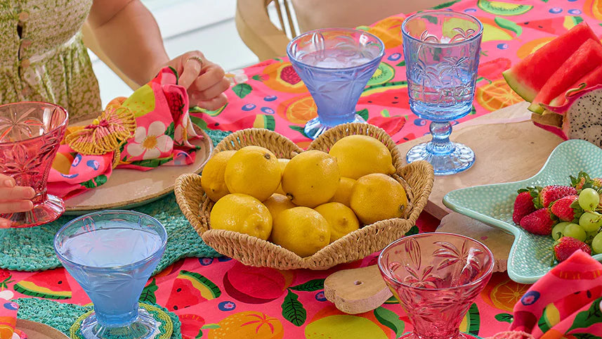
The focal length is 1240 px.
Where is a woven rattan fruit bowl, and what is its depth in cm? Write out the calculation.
Pixel: (338, 247)
Edge pixels: (184, 214), (428, 195)
Apparent size = sqrt((428 - 184)^2 + (214 - 195)^2) = 245 px
Physical size: about 29.2 cm
Distance from the camera = focal length * physical size / apparent size = 1240 * 29.2 / 245 = 147.8 cm
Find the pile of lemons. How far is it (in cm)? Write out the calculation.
Pixel: (303, 193)
Edge pixels: (208, 197), (402, 187)
Apparent size = sqrt((402 - 208)^2 + (197 - 187)^2) = 194 px
Physical size: about 23.1 cm
Distance from the camera = focal length * physical size / apparent size = 1240 * 23.1 / 194 = 147.6 cm
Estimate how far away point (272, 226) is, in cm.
147.8
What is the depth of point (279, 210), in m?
1.490
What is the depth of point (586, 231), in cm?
145.3
